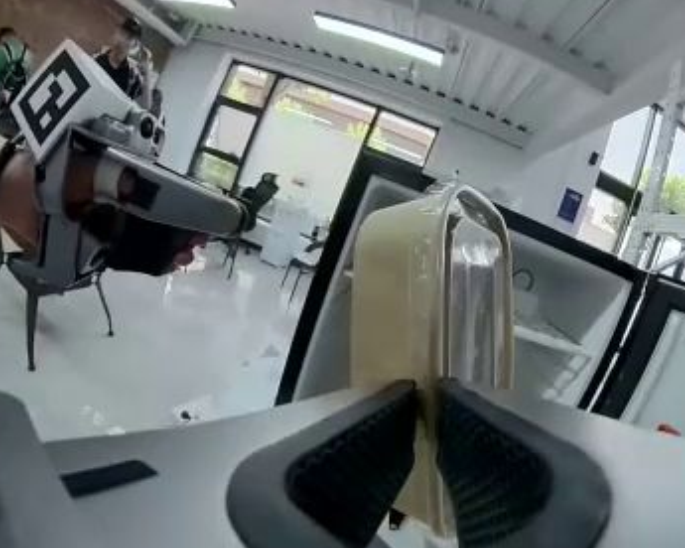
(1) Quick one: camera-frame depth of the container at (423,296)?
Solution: Roughly 109 millimeters.
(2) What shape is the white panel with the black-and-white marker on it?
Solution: The panel with the marker looks square.
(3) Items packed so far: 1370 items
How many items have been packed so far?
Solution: So far, 1370 items have been packed.
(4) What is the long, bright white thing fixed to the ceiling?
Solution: It is a ceiling light.
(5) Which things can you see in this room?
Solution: I can see a cream-coloured container with a clear front held in gripper jaws, another gripping device with a black-and-white marker, chairs, windows, ceiling lights and people in the background.
